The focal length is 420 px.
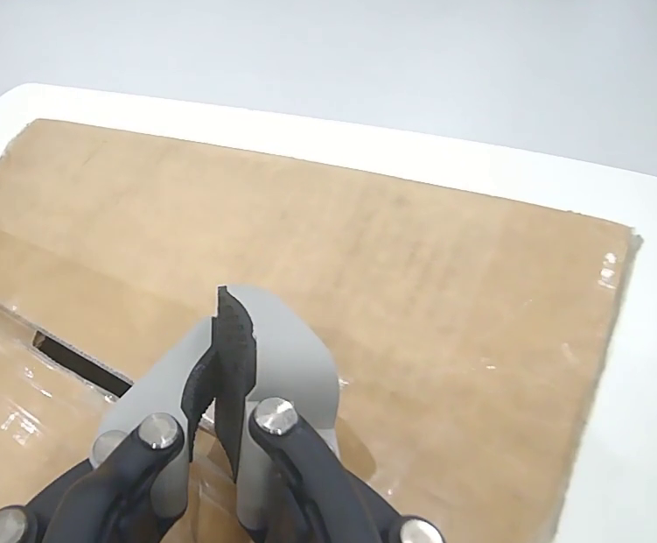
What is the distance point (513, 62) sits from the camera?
148.8 cm

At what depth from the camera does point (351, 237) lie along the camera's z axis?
16.0cm

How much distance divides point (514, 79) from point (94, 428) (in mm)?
1586

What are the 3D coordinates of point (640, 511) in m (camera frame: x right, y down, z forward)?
(0.171, 0.130, 0.245)

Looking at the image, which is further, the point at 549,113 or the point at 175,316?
the point at 549,113

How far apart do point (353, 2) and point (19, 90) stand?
5.016ft

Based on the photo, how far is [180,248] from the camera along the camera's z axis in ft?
0.545

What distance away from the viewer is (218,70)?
1.669 meters

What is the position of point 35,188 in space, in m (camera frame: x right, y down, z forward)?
(-0.157, -0.047, 0.203)

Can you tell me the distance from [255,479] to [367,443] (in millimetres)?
43

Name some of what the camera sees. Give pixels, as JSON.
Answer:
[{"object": "clear tape", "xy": [16, 420]}]

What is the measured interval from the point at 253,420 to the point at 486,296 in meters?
0.089

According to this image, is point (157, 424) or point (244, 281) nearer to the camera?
point (157, 424)

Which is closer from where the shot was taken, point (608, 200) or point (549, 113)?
point (608, 200)

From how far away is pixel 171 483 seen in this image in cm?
7.6

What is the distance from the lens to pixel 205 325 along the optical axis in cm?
11.6

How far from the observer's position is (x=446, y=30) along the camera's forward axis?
1627 millimetres

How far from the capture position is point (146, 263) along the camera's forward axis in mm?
164
